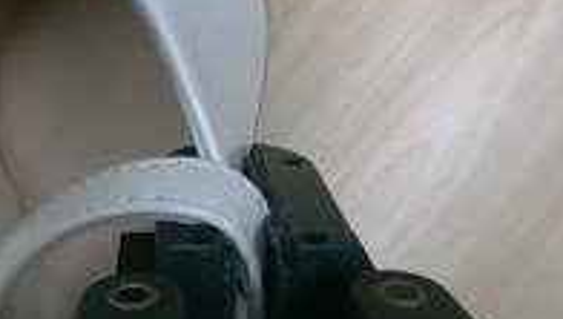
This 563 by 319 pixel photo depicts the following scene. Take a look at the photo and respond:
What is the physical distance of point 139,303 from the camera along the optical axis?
78 millimetres

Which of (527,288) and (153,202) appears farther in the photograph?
(527,288)

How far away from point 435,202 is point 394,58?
40 millimetres

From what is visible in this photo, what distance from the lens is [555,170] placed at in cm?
18.4

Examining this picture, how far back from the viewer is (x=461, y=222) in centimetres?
17.8

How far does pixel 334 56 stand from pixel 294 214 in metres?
0.09

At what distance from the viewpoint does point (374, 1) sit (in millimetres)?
178

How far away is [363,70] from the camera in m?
0.18

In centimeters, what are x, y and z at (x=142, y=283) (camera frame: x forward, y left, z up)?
(8.0, 1.8, -1.6)

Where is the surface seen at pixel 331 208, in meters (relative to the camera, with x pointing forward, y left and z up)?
(0.098, -0.007, -0.008)

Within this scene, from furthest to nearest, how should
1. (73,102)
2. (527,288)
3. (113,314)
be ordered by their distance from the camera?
(527,288) → (73,102) → (113,314)

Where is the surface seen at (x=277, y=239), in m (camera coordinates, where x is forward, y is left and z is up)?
(0.090, 0.001, -0.012)

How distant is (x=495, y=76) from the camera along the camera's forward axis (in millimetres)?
183

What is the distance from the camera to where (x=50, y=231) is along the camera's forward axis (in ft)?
0.32

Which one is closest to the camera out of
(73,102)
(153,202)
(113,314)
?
(113,314)

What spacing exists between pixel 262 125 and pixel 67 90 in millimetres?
53

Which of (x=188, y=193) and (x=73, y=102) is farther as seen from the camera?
(x=73, y=102)

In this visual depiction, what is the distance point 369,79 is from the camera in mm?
176

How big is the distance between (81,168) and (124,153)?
0.039ft

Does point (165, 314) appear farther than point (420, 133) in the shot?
No

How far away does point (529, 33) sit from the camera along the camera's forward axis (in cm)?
18.6

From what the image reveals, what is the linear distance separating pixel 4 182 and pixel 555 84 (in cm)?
15.2

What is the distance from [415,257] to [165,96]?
0.264ft
